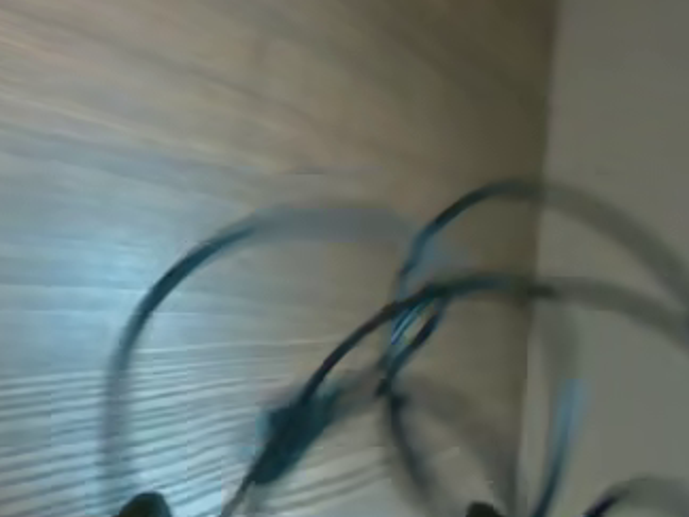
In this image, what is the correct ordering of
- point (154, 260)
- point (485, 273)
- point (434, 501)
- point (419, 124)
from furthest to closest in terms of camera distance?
point (485, 273)
point (434, 501)
point (419, 124)
point (154, 260)

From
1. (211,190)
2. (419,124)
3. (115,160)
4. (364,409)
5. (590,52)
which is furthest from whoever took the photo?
(590,52)

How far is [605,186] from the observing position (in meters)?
0.896

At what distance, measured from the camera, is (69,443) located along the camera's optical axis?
371mm

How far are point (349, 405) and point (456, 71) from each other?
357 mm

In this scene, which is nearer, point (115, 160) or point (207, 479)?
point (115, 160)

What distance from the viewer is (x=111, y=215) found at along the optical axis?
386mm

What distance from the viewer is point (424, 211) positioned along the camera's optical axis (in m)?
0.681

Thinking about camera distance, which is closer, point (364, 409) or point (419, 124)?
point (364, 409)

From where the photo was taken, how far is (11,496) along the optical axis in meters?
0.344

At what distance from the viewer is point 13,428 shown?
1.130ft

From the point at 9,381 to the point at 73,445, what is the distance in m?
0.056

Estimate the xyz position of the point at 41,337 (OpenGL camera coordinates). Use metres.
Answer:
(-0.159, -0.041, -0.354)

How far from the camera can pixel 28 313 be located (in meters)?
0.348

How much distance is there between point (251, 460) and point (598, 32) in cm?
72.4

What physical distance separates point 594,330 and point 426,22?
1.524 ft

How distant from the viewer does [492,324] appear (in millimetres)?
834

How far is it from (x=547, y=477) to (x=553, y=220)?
13.64 inches

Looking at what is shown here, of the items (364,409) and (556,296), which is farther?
(556,296)

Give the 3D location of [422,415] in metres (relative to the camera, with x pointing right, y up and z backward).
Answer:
(0.079, -0.162, -0.707)

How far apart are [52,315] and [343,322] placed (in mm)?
271

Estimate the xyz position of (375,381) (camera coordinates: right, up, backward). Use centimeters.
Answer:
(2.8, -11.3, -62.8)

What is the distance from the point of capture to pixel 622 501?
86.8cm
